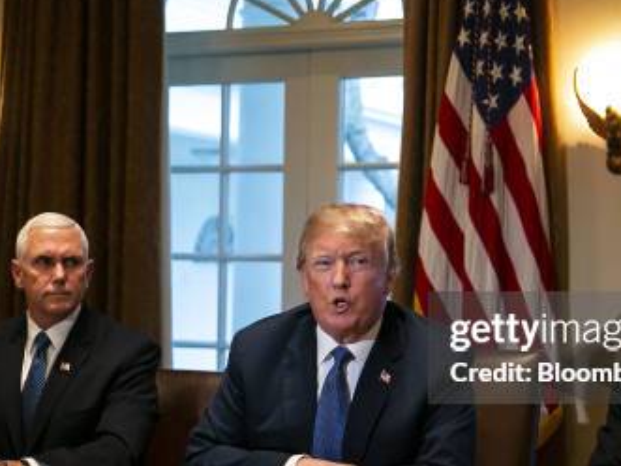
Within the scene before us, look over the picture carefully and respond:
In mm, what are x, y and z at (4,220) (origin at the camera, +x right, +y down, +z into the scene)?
(-1321, -53, 5223)

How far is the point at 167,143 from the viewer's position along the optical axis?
17.8 ft

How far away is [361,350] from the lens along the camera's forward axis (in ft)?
9.48

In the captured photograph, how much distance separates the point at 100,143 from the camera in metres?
5.11

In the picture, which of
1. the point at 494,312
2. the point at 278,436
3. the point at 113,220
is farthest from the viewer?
the point at 113,220

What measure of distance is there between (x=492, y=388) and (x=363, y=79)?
2.33 metres

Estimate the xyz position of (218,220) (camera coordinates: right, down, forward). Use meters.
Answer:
(-0.41, -0.05, 5.39)

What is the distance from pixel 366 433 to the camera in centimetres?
278

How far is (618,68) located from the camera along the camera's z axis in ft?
14.1

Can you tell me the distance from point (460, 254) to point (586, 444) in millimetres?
892

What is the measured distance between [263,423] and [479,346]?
917 millimetres

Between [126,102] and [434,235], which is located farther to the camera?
[126,102]

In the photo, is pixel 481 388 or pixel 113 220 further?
pixel 113 220

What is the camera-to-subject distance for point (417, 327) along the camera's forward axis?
9.72 feet

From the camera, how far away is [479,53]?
429 cm

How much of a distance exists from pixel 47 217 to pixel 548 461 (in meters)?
2.02

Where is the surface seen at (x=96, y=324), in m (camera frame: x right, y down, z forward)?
(-0.62, 0.26, 3.51)

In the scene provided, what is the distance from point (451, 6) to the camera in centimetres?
445

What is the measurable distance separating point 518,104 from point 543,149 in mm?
231

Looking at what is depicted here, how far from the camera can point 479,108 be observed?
4.24m

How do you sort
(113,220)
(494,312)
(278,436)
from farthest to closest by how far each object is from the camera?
1. (113,220)
2. (494,312)
3. (278,436)

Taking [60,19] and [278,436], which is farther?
[60,19]

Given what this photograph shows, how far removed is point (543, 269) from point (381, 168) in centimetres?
104
